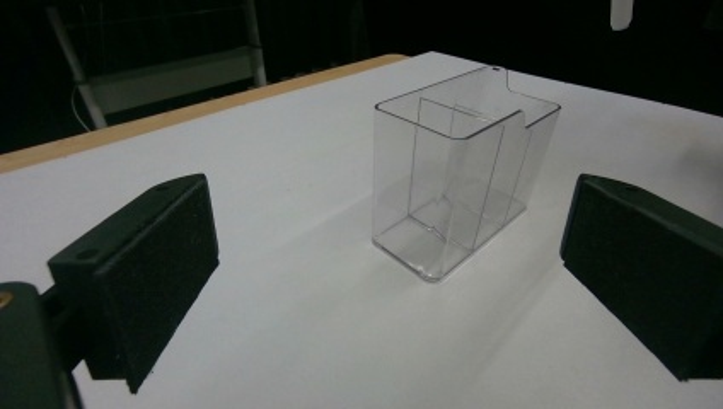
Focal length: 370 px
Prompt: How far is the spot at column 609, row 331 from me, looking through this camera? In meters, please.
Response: 0.21 meters

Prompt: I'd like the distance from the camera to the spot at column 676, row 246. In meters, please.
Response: 0.06 meters

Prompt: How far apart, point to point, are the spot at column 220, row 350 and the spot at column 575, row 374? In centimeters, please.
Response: 19 centimeters

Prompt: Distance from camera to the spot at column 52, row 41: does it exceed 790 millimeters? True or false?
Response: true

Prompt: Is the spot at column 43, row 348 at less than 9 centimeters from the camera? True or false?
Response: true

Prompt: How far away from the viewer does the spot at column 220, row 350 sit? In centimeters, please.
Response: 20 centimeters

